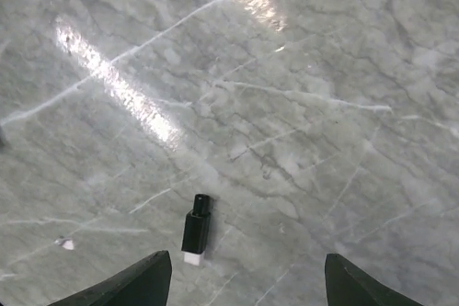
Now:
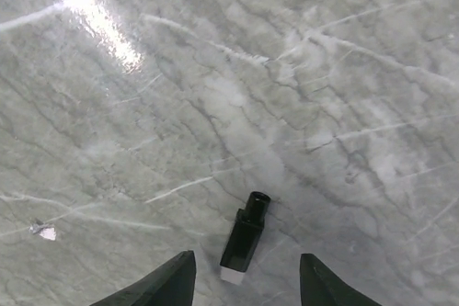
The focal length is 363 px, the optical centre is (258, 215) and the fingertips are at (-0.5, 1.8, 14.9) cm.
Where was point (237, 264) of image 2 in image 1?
[193, 247]
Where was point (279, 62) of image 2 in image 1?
[199, 103]
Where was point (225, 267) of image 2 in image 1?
[186, 252]
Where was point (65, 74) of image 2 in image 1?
[70, 134]
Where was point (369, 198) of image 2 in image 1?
[284, 188]
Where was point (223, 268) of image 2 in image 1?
[184, 253]
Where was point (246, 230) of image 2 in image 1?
[195, 221]
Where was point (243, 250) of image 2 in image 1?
[196, 237]
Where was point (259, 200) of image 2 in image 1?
[201, 199]
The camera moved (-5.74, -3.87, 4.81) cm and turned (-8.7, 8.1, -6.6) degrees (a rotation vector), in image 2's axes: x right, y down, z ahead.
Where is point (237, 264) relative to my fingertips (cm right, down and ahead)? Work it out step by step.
In image 1: (193, 247)
Lens distortion: small
With the camera's turn undone = (193, 247) rotated by (8.7, -8.1, 6.6) degrees = (138, 181)
Parallax in x = 138 − 237 = -99 px
Pixels from centre = 138 − 258 = -120 px
Depth = (focal length × move right − pixels from centre × move ahead) / parallax = (363 × (-5.74) − (-120) × 4.81) / (-99) = (-2083.62 − (-577.2)) / (-99) = -1506.42 / (-99) = 15.2 cm
Right of the camera = (x − centre x) × depth / focal length = (237 − 258) × 15.2 / 363 = -0.9 cm
Down from the camera = (y − centre y) × depth / focal length = (264 − 215) × 15.2 / 363 = 2.1 cm
From the fingertips = (right, down, depth) − fingertips = (-0.9, 2.1, 15.2) − (-0.5, 1.8, 14.9) = (-0.4, 0.3, 0.3) cm
Between the fingers? yes
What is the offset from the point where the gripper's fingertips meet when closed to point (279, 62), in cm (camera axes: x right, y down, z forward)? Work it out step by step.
In image 1: (199, 103)
Lens distortion: small
With the camera's turn undone = (199, 103) rotated by (8.7, -8.1, 6.6) degrees = (157, 24)
Parallax in x = 157 − 279 = -122 px
Pixels from centre = 157 − 258 = -101 px
Depth = (focal length × move right − pixels from centre × move ahead) / parallax = (363 × (-5.74) − (-101) × 4.81) / (-122) = (-2083.62 − (-485.81)) / (-122) = -1597.81 / (-122) = 13.1 cm
Right of the camera = (x − centre x) × depth / focal length = (279 − 258) × 13.1 / 363 = 0.8 cm
Down from the camera = (y − centre y) × depth / focal length = (62 − 215) × 13.1 / 363 = -5.5 cm
From the fingertips = (right, down, depth) − fingertips = (0.8, -5.5, 13.1) − (-0.5, 1.8, 14.9) = (1.3, -7.3, -1.8) cm
Between the fingers? no
